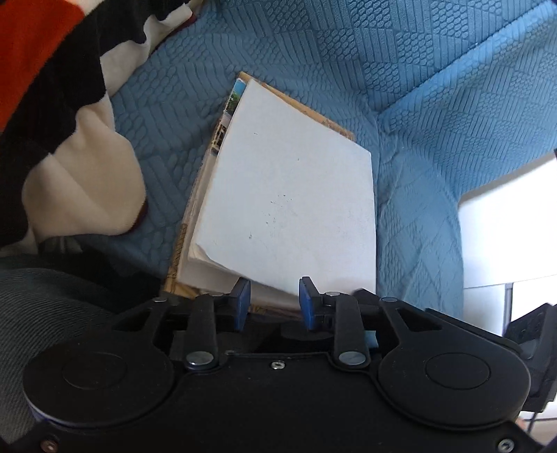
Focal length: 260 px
[request] Which is the closer of the two, the surface at <206, 63> or the surface at <409, 235>?
[reply] The surface at <206, 63>
[request] The white booklet @ <292, 195> vs the surface at <209, 328>: is the first one nearer the camera?
[reply] No
[request] How far away from the viewer does the surface at <140, 314> sit?
[reply] Around 8.0 centimeters
[request] Quick check: how far is the white booklet @ <292, 195> from the surface at <136, 57>?
[reply] Around 21.7 centimeters
[request] Estimate how far from the lens the surface at <136, 57> is.
[reply] Around 19.9 centimeters
